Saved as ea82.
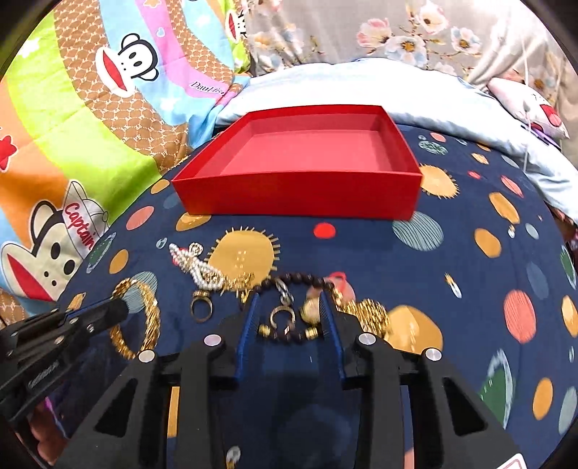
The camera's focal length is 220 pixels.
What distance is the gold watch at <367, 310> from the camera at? 14.1 cm
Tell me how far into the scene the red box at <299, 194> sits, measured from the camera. 19.1 cm
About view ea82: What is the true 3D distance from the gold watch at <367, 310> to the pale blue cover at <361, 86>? 62.9 cm
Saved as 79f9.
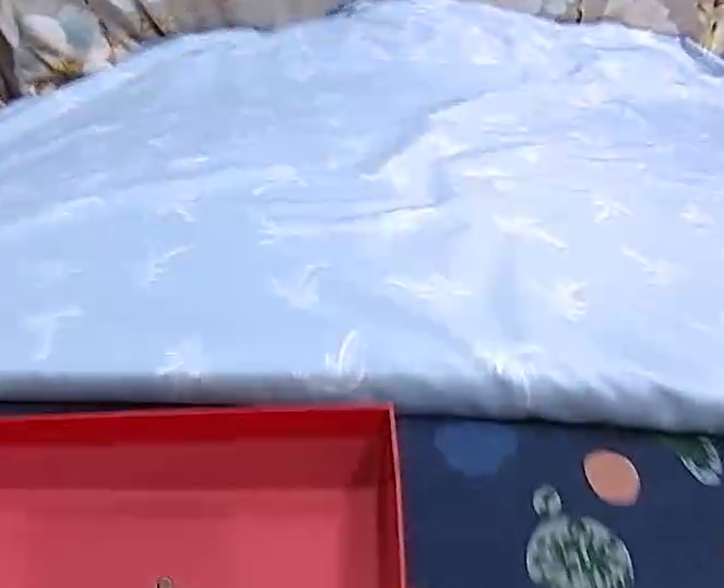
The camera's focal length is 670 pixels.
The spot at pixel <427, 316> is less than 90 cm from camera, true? yes
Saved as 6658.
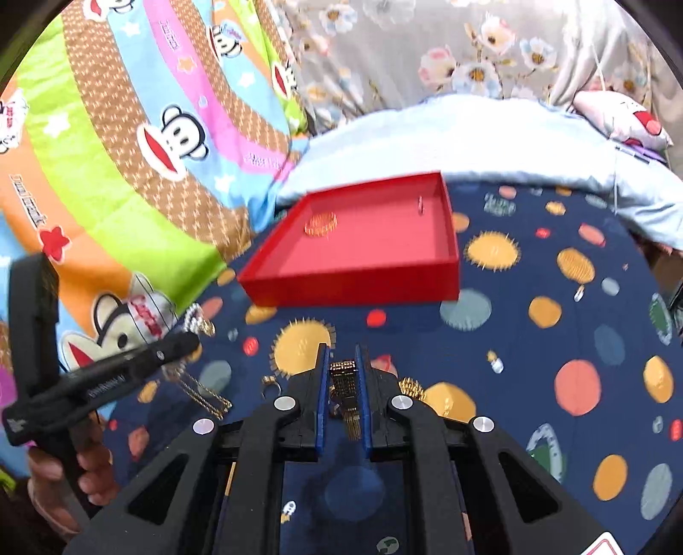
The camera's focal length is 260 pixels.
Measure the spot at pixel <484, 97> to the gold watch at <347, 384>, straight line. 124.1 cm
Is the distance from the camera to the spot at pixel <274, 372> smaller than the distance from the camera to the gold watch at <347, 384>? no
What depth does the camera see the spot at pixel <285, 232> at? 39.4 cm
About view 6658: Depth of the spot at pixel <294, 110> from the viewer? 89.4 cm
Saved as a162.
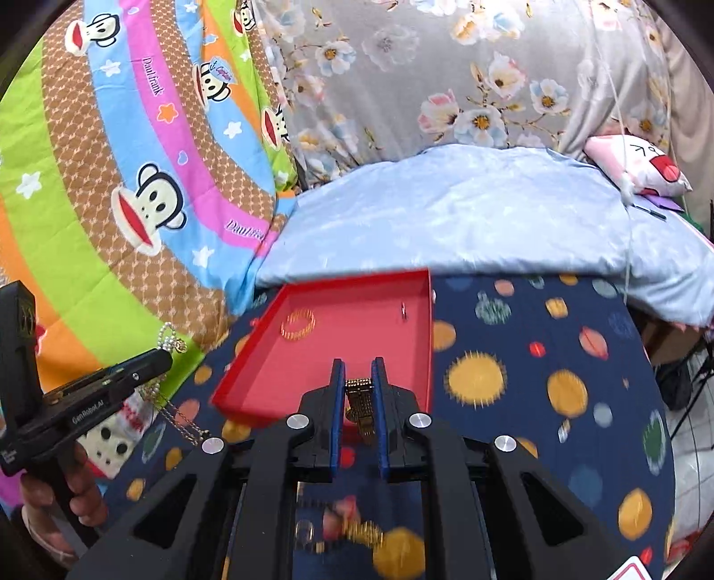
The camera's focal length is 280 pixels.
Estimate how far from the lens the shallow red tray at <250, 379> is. 34.8 cm
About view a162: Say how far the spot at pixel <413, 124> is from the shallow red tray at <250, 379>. 108.4 cm
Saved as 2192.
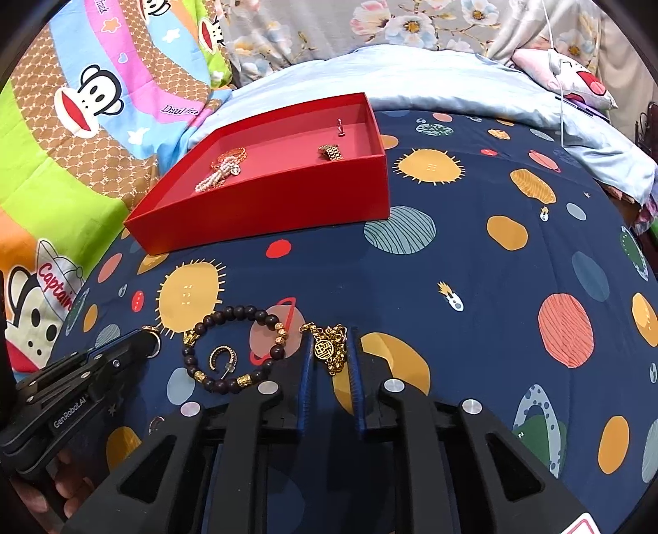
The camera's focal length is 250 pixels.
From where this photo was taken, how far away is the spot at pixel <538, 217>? 15.1 cm
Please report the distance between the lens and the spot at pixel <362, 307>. 13.9 cm
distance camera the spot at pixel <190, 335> 14.5 cm
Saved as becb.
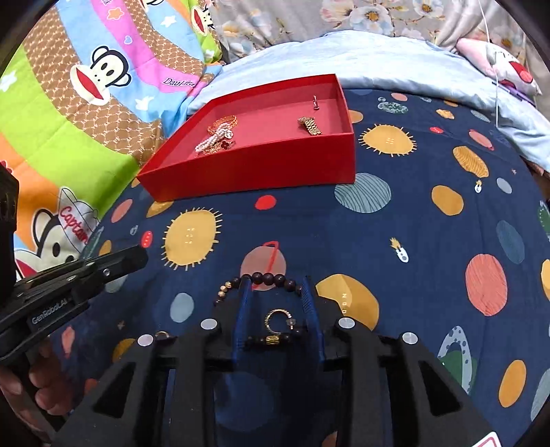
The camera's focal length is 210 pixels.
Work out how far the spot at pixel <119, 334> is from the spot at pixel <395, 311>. 23.0 cm
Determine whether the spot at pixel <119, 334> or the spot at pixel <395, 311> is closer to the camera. the spot at pixel <395, 311>
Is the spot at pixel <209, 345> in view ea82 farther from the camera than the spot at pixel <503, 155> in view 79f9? no
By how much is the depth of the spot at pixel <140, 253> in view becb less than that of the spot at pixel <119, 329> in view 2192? 2.9 cm
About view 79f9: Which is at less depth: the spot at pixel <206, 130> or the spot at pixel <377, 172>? the spot at pixel <377, 172>
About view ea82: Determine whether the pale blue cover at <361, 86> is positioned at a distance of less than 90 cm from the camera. yes
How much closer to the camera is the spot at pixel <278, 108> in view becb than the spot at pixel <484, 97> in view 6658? 46.0 cm
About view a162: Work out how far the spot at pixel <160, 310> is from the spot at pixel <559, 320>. 64.6 cm
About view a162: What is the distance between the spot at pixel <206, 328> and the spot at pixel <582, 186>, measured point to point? 105.6 cm
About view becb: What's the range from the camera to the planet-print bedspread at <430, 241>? 12.6 cm
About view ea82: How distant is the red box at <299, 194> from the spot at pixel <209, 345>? 14.7 cm
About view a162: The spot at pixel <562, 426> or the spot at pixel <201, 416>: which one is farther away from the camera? the spot at pixel <201, 416>
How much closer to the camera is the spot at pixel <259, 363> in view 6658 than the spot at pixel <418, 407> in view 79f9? 8.2 cm
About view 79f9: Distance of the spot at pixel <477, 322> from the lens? 36.8 cm
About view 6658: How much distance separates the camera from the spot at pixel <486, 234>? 29.8 cm
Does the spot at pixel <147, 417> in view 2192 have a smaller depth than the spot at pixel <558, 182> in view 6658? yes
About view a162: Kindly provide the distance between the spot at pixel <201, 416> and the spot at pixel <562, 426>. 43.9 cm
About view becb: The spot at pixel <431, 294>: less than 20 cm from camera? yes
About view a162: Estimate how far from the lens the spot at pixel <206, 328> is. 45.7 cm
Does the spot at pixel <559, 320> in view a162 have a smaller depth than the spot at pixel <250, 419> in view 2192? no
